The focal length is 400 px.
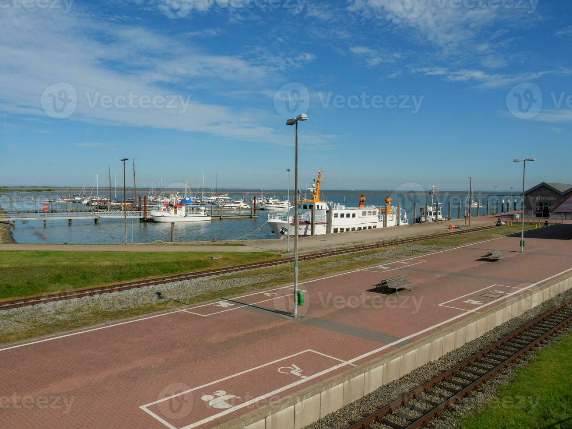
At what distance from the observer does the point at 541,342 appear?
15.7m

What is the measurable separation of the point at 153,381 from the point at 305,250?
2429 cm

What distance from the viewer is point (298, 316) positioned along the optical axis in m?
16.8

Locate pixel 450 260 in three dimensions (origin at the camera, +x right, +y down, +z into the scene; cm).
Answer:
(1244, 349, 3059)

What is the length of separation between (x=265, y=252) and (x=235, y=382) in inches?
865

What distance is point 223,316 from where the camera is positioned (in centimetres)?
1672

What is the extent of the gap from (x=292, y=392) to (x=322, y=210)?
146ft

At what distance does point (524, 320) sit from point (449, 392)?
30.4 feet

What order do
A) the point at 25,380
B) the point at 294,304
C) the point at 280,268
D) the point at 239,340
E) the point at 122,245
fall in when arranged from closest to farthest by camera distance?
the point at 25,380, the point at 239,340, the point at 294,304, the point at 280,268, the point at 122,245

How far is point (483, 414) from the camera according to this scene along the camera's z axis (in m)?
10.5

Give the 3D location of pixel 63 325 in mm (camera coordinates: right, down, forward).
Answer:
(-8531, 4232, 15492)

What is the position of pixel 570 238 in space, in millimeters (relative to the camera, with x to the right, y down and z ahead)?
(30941, 2594, 44000)

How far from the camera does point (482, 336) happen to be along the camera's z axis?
16375mm

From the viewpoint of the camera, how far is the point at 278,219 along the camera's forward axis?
190ft

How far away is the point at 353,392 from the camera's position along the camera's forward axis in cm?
1081

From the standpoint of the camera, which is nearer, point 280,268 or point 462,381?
point 462,381

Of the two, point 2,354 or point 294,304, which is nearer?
point 2,354

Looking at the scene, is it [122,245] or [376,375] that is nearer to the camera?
[376,375]

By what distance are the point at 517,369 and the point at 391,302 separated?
6296mm

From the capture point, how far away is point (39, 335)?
1423 centimetres

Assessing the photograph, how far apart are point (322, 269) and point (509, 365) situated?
1469 centimetres

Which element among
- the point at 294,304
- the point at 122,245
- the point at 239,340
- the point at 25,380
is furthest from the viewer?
the point at 122,245

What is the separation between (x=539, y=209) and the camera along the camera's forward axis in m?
73.4
